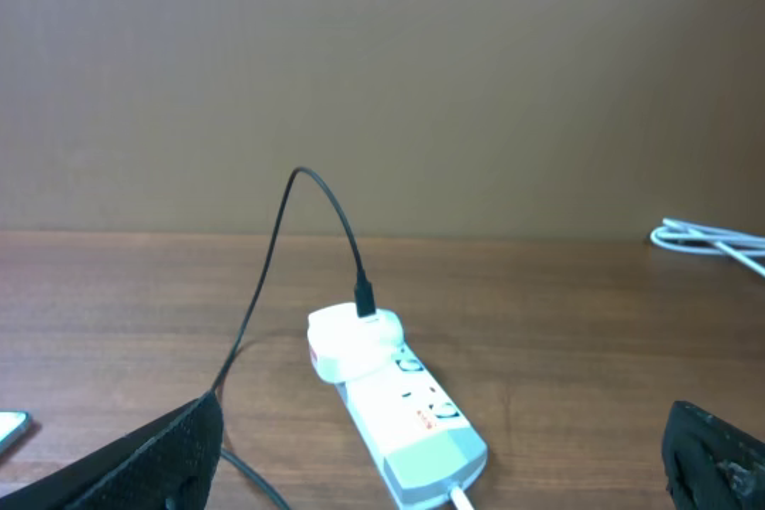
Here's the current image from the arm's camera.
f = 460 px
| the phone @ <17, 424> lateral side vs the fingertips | left |
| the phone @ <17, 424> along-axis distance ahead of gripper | 16 cm |
